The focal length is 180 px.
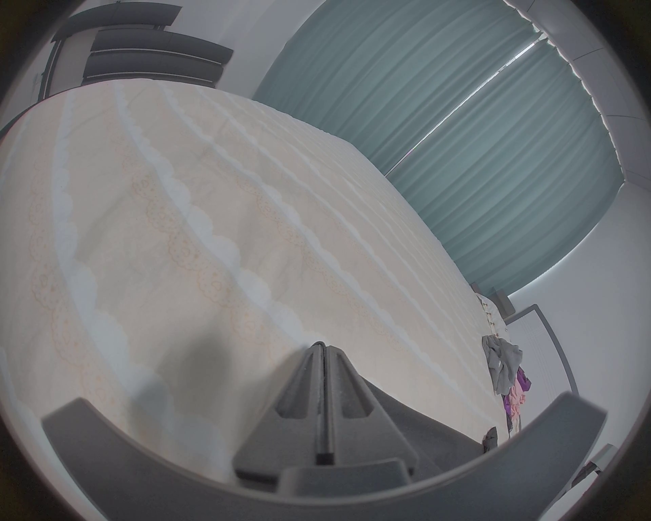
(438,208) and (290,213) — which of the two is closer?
(290,213)

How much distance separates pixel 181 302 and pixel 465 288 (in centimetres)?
114.2

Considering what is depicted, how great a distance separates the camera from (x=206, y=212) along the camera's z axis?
10.6cm

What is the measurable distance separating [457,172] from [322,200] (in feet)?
5.009

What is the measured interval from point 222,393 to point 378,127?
1.728 meters

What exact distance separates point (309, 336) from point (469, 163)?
1701mm

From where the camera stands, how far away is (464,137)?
0.969 m

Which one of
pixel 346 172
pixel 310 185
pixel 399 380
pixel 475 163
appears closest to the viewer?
pixel 399 380

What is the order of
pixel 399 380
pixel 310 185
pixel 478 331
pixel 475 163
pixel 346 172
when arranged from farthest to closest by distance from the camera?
pixel 475 163 → pixel 478 331 → pixel 346 172 → pixel 310 185 → pixel 399 380

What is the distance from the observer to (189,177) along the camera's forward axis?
109 mm

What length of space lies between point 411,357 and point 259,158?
0.291 meters

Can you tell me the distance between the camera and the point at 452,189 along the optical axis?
118.1cm

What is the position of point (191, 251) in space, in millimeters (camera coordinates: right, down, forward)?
(-77, -6, 87)

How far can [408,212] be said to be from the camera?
723 millimetres

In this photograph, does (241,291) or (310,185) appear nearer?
(241,291)

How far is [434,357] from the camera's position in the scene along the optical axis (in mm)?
196

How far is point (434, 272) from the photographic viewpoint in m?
0.430

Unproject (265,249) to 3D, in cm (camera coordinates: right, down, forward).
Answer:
(-4.3, -0.9, 12.4)

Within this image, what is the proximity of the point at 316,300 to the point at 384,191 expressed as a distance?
2.060 ft

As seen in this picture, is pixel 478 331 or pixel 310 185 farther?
pixel 478 331

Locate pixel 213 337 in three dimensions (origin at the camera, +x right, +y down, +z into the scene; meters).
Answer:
(-0.054, 0.037, 0.073)

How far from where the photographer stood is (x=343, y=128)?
132.9 cm

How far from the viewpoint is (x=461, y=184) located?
1136 mm
